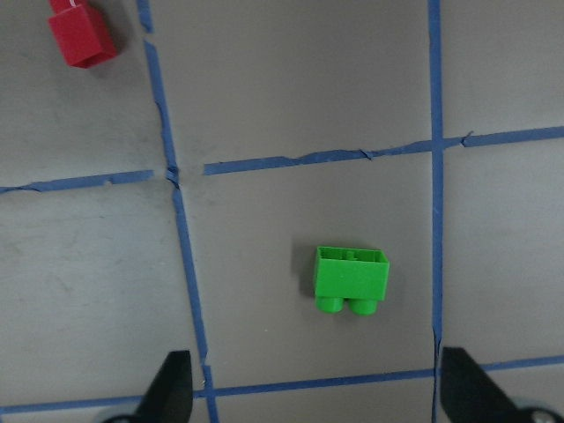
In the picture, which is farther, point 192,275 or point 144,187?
point 192,275

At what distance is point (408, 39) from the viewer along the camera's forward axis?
338 mm

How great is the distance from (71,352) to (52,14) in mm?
320

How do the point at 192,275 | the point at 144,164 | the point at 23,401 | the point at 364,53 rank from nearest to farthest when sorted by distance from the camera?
the point at 364,53
the point at 144,164
the point at 192,275
the point at 23,401

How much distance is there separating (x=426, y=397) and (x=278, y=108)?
1.113 ft

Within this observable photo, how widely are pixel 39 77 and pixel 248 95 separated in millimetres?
178

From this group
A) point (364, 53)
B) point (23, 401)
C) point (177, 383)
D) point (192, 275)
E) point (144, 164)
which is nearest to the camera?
point (177, 383)

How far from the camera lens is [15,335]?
1.357 feet

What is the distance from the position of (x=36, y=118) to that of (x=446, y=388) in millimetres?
373

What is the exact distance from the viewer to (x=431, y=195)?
37.5 cm

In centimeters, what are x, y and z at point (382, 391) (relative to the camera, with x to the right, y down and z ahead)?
(10.6, 19.0, 43.5)

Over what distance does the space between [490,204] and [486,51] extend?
135mm

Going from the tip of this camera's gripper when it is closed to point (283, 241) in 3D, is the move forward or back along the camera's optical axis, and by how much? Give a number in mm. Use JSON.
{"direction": "forward", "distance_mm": 226}

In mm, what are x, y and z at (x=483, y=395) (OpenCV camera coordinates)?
(57, 51, 115)

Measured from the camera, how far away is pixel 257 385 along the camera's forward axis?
1.424 ft

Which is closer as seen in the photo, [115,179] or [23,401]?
[115,179]

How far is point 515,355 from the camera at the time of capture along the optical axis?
424 mm

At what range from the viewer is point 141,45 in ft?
1.11

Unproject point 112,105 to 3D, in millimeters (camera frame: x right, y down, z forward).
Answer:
(-147, -93, 352)

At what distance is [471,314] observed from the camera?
409 millimetres

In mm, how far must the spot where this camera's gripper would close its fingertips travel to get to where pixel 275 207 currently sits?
227

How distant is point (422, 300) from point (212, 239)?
214mm

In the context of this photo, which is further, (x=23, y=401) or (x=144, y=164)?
(x=23, y=401)

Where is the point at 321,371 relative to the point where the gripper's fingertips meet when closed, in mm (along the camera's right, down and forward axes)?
(28, 108, 267)

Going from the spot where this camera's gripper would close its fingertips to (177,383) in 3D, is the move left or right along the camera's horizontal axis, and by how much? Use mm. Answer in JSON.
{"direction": "left", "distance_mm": 45}

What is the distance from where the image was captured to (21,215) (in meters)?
0.38

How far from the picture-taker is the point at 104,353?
0.42 m
